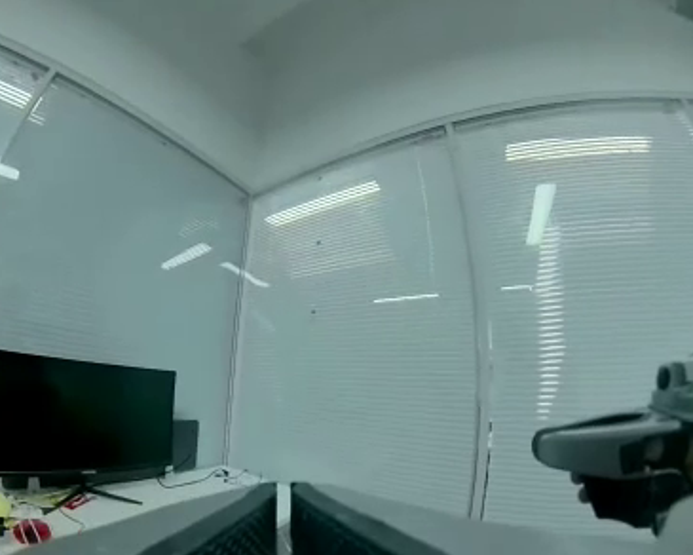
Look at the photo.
The monitor vs the spot at pixel (456, 133): is the first one nearer the camera? True or false? -> true
